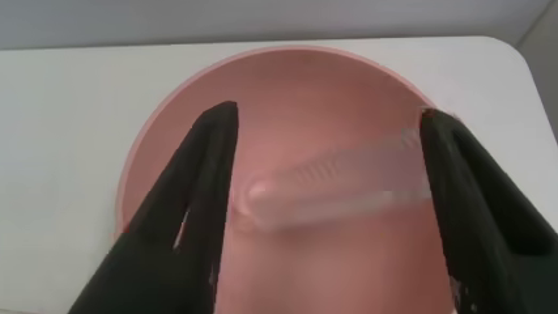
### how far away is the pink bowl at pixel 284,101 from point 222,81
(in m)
roughly 0.04 m

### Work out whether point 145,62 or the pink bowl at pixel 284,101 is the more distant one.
point 145,62

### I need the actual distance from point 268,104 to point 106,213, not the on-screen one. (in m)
roughly 0.11 m

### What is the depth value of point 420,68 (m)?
roughly 0.29 m

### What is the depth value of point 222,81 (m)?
roughly 0.20 m

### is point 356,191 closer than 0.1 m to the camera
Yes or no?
no

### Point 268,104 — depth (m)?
roughly 0.22 m

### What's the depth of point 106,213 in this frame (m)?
roughly 0.25 m

